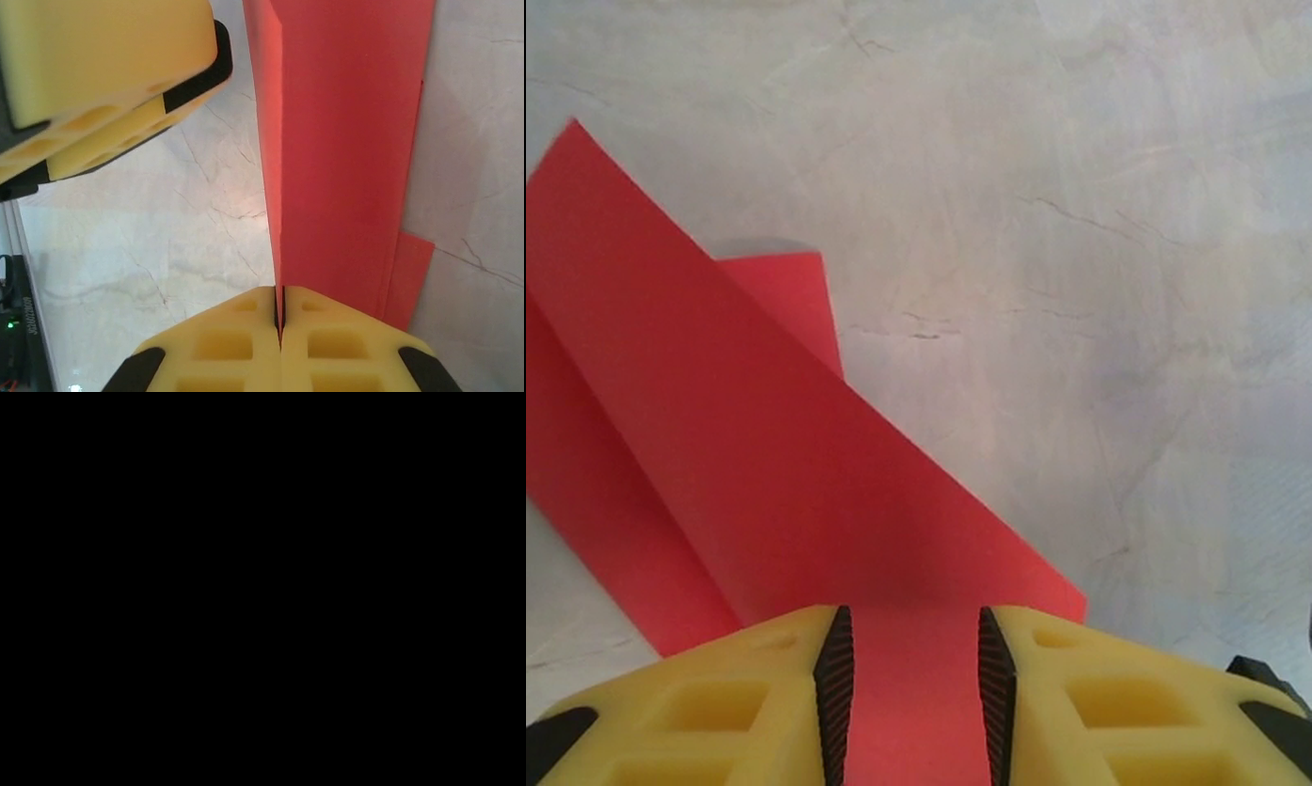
Would the gripper have to move left or right to meet the paper at pixel (345, 110)?

right

How far does the hand need to go straight ahead to be even with the paper at pixel (345, 110), in cm? No need to be exact.

4 centimeters

